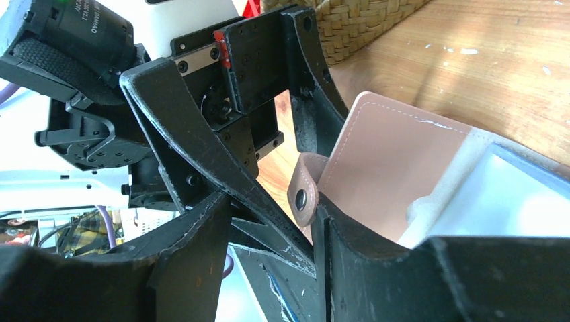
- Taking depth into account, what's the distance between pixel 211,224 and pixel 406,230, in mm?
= 110
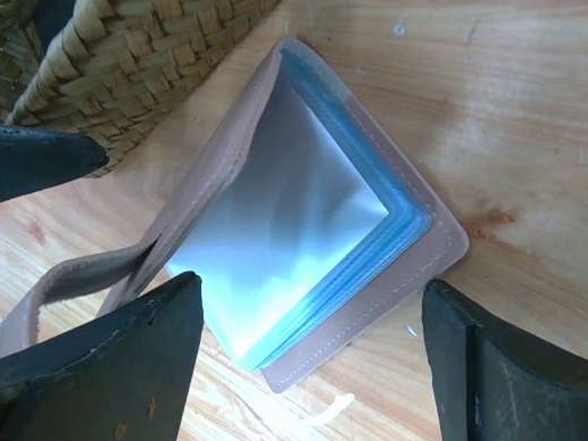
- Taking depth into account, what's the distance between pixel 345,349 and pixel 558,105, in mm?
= 107
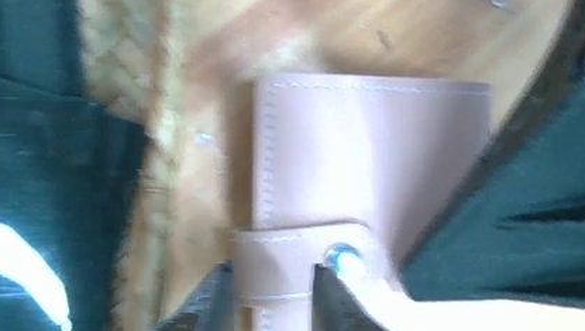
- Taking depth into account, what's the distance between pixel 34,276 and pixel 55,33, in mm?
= 66
